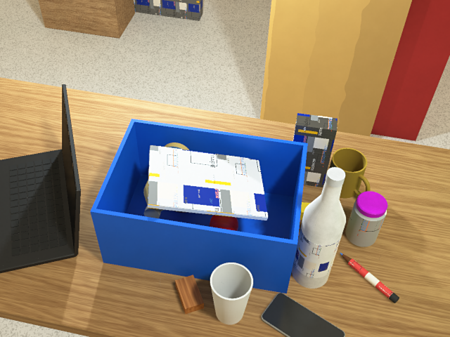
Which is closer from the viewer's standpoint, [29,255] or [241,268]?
[241,268]

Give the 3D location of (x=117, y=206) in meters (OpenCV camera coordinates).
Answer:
(-0.224, 0.079, 1.117)

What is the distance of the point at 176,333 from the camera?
1.001 m

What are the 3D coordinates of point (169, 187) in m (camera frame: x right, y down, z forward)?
(-0.105, 0.037, 1.019)

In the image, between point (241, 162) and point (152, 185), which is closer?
point (152, 185)

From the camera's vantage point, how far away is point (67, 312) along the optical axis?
3.365 ft

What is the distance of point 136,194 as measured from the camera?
122.6cm

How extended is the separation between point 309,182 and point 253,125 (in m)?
0.241

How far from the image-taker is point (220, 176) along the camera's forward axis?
1.075 meters

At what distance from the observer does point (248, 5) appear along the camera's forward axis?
3579mm

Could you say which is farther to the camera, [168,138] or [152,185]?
[168,138]

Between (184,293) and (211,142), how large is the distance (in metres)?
0.324

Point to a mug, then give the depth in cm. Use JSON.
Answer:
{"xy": [351, 164], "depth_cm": 125.8}

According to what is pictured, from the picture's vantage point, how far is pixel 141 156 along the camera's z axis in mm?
1225

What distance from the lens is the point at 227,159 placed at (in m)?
1.117

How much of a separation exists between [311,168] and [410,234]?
0.261 metres

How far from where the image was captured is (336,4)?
220.9 centimetres

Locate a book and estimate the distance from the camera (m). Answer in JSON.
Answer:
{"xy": [205, 183], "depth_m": 1.051}

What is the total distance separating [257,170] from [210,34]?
7.795ft
